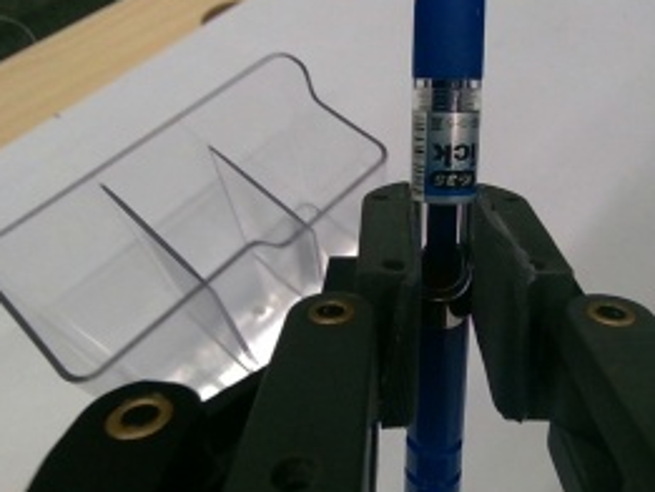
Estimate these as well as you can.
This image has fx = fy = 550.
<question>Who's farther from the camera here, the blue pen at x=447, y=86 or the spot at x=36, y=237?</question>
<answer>the spot at x=36, y=237</answer>
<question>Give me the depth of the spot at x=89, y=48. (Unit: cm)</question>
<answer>41.7 centimetres</answer>
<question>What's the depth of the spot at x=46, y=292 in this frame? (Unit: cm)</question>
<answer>20.1 centimetres</answer>
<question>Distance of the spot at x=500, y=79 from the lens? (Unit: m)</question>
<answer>0.346 metres</answer>
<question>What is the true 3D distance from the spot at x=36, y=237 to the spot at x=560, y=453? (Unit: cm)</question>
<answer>17.4 centimetres</answer>
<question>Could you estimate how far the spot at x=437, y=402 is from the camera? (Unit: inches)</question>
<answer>4.4 inches</answer>
